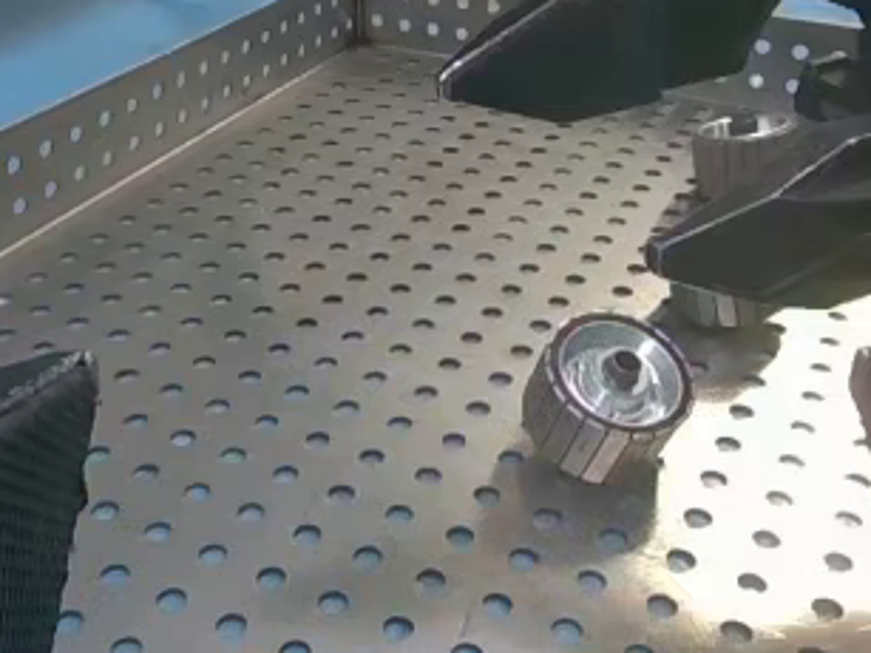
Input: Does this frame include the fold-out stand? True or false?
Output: false
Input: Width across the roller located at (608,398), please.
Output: roughly 0.034 m
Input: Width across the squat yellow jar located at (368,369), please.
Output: There isn't a squat yellow jar in this view.
